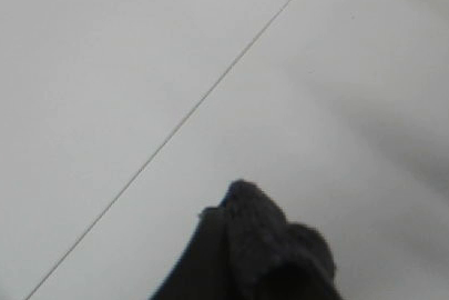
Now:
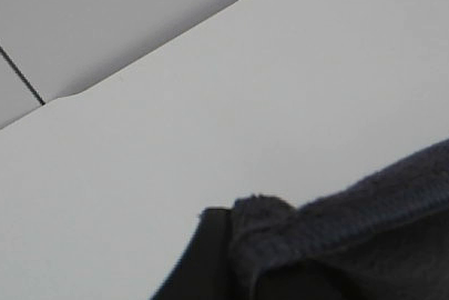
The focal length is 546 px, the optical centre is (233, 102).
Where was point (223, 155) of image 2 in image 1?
[47, 44]
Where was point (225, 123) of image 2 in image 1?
[45, 17]
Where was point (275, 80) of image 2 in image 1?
out of view
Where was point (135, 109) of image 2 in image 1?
out of view
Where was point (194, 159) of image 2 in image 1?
[24, 54]
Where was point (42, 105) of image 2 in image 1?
out of view
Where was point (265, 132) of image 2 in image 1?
[79, 15]
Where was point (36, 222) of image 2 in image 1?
out of view
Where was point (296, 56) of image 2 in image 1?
out of view
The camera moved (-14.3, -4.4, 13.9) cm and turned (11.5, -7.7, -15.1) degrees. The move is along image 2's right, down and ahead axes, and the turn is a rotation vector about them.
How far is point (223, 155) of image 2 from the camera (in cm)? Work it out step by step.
In image 1: (47, 44)
Lens distortion: small
Corrected for the turn = (47, 44) rotated by (-11.5, 7.7, 15.1) degrees = (133, 118)
Disparity in x = 133 - 223 = -90 px
Pixels from centre = 133 - 233 = -100 px
Depth = (focal length · move right - pixels from centre · move ahead) / disparity = (546 · (-14.3) - (-100) · 13.9) / (-90) = (-7807.8 - (-1390)) / (-90) = -6417.8 / (-90) = 71.3 cm
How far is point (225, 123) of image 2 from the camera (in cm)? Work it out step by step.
In image 1: (45, 17)
Lens distortion: small
Corrected for the turn = (45, 17) rotated by (-11.5, 7.7, 15.1) degrees = (139, 93)
Disparity in x = 139 - 225 = -86 px
Pixels from centre = 139 - 233 = -94 px
Depth = (focal length · move right - pixels from centre · move ahead) / disparity = (546 · (-14.3) - (-94) · 13.9) / (-86) = (-7807.8 - (-1306.6)) / (-86) = -6501.2 / (-86) = 75.6 cm
